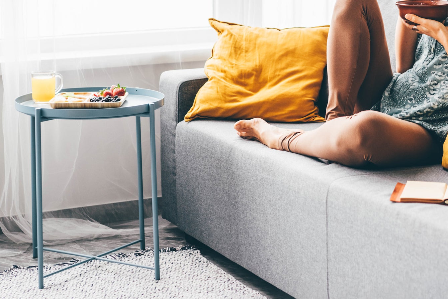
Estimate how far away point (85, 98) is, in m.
2.061
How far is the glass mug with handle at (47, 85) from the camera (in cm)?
217.8
